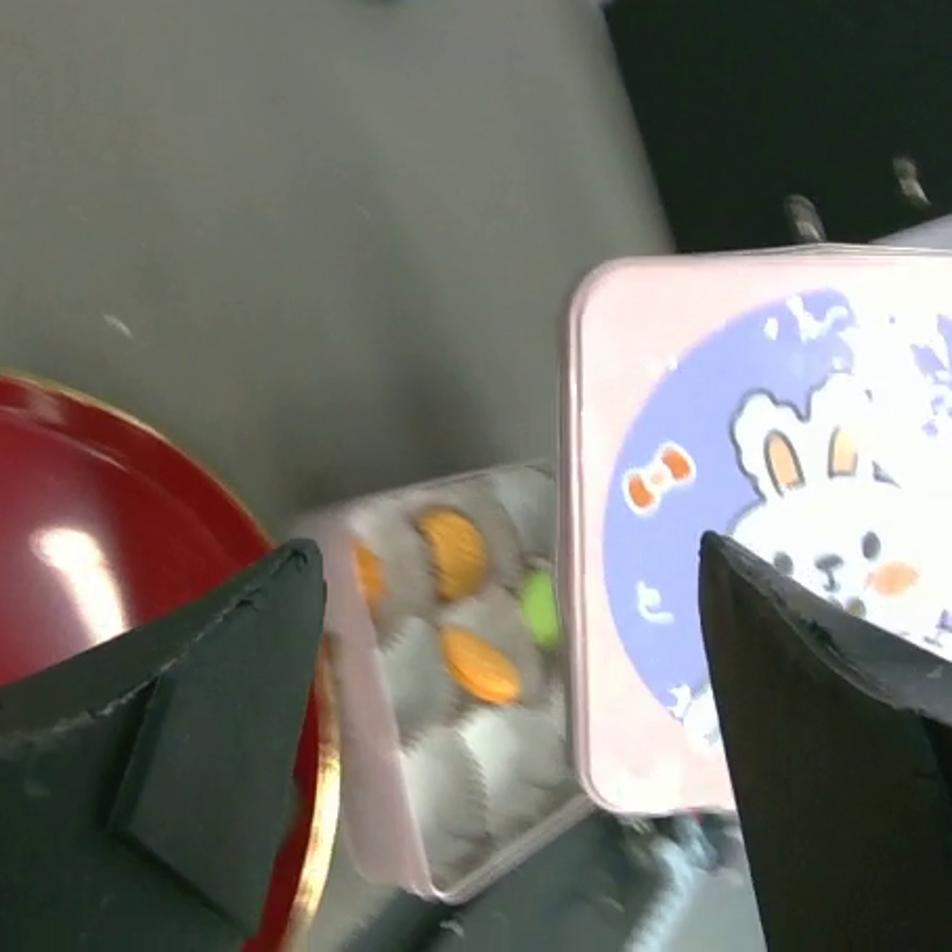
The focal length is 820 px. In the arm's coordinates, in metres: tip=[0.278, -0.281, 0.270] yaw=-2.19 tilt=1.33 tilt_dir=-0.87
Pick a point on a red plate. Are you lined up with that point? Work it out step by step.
Red plate: pixel (9, 521)
Going straight down, the gripper lands at: (69, 657)
Offset right in the image ≈ -0.032 m
Offset up in the image ≈ 0.048 m
Image right, in the arm's axes = (cos(yaw), sin(yaw)) = (cos(-2.19), sin(-2.19)) = (-0.580, -0.814)
Image up, in the arm's axes = (-sin(yaw), cos(yaw)) = (0.814, -0.580)
Move = offset right × image right + offset up × image up = -0.032 × (-0.580, -0.814) + 0.048 × (0.814, -0.580) = (0.058, -0.002) m
New position = tip + move = (0.278, -0.281) + (0.058, -0.002) = (0.336, -0.283) m
Length of the move = √(0.058² + (-0.002)²) = 0.058 m
Lined up (within 0.02 m)? 0.058 ≥ 0.02, so no
